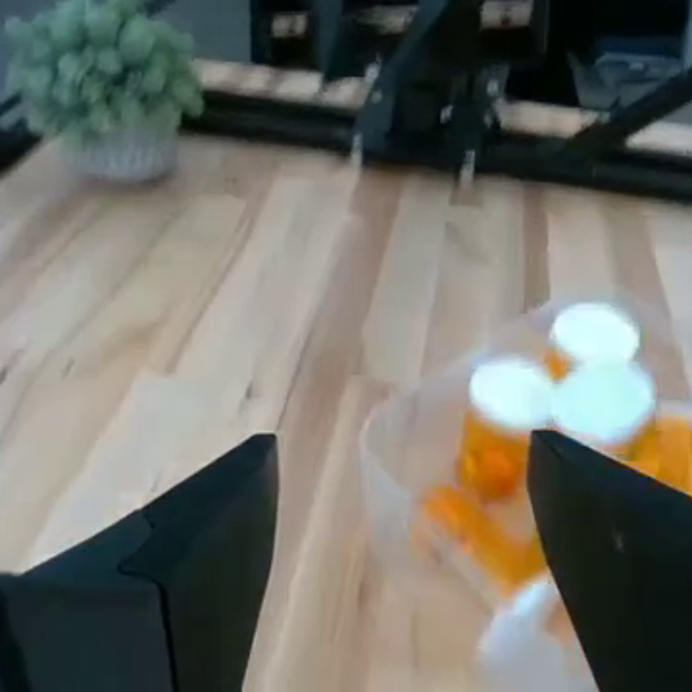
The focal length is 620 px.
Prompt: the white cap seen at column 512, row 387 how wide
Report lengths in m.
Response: 0.041 m

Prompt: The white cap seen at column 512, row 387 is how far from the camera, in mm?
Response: 306 mm

